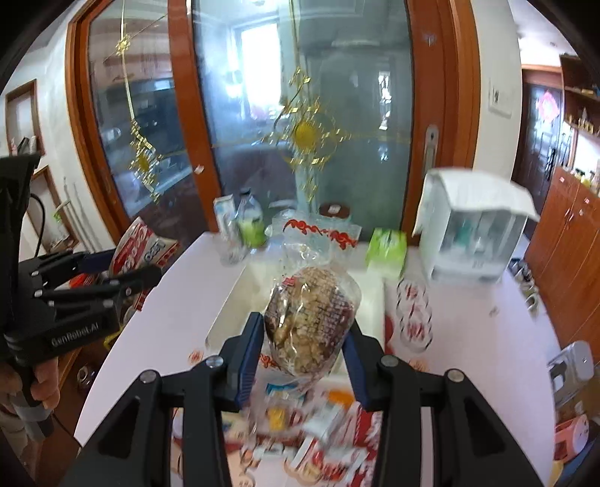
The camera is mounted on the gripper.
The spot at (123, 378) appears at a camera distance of 37.4 cm.
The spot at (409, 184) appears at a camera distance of 57.6 cm.
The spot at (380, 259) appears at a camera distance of 55.8 cm.
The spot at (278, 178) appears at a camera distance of 66.8 cm.
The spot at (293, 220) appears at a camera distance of 12.9 cm.
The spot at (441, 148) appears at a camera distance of 48.2 cm.
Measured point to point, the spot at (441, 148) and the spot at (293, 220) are 58.7 cm apart.
